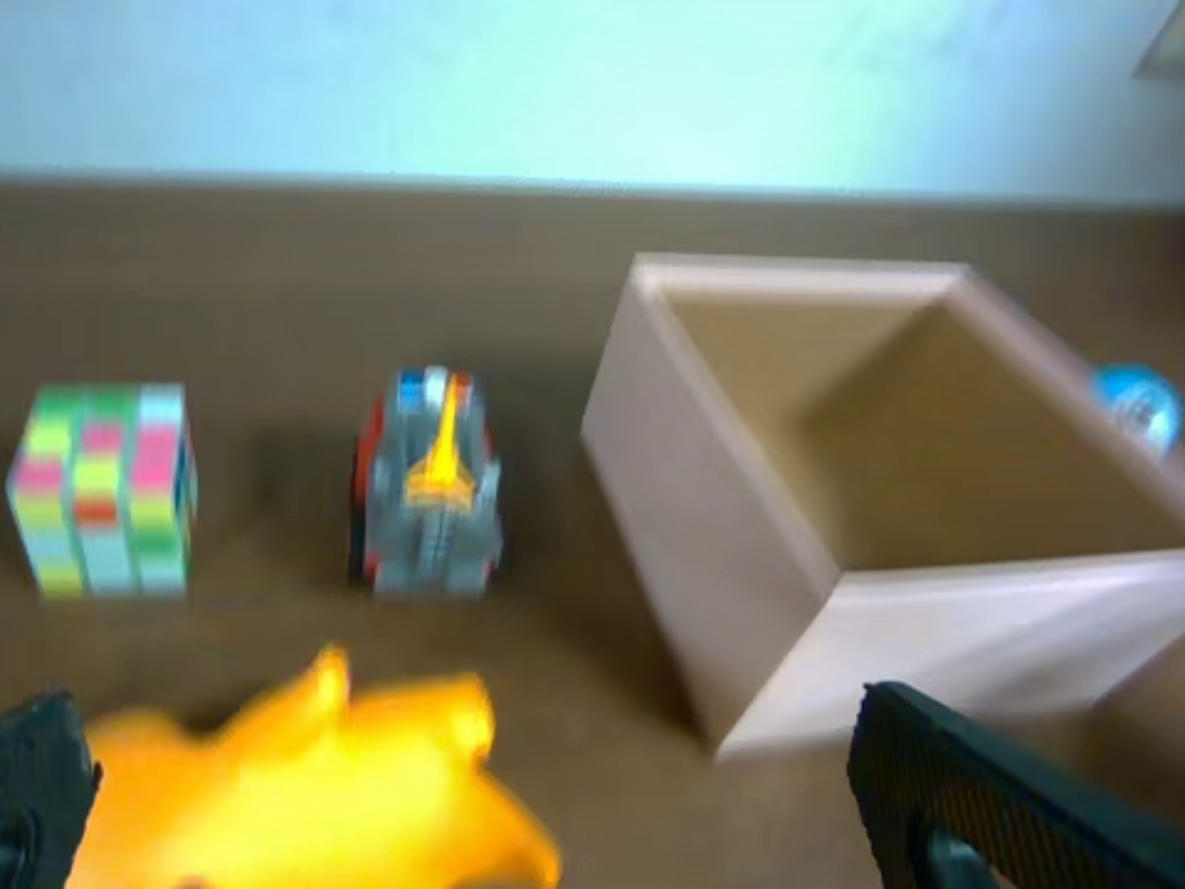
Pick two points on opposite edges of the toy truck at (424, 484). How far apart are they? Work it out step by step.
True span ≈ 9.1 cm
Edge pixels: (424, 369), (424, 591)
Apparent span = 591 - 369 = 222 px
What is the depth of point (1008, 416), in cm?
38.4
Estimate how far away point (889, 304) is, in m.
0.407
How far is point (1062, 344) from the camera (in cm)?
59.9
